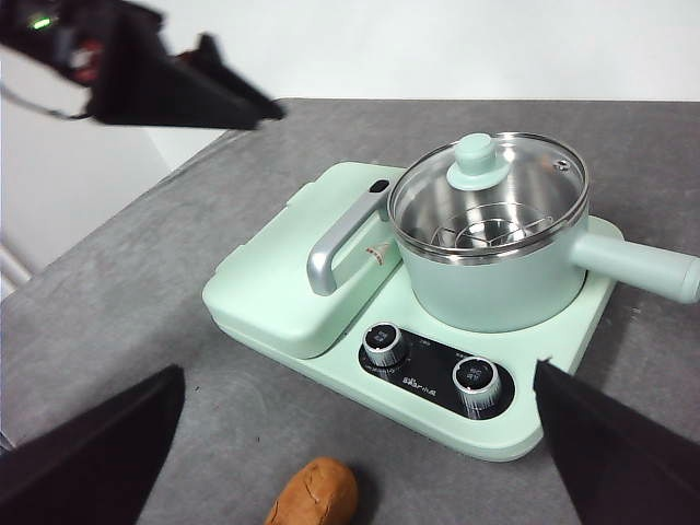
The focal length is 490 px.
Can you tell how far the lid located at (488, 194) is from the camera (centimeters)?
~39.3 centimeters
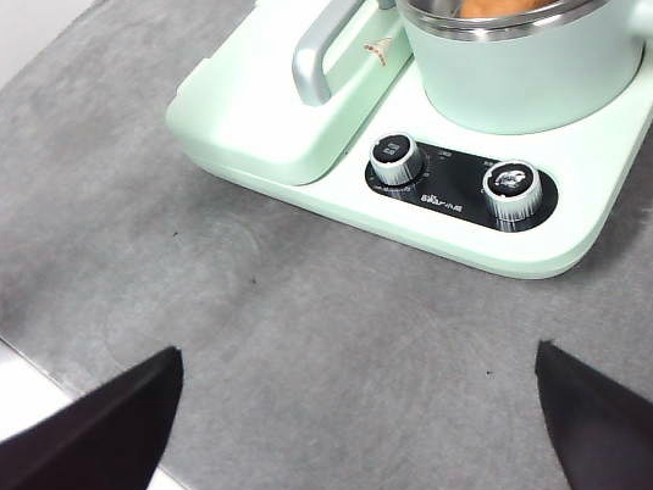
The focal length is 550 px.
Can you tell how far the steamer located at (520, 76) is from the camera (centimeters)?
~32.3 centimeters
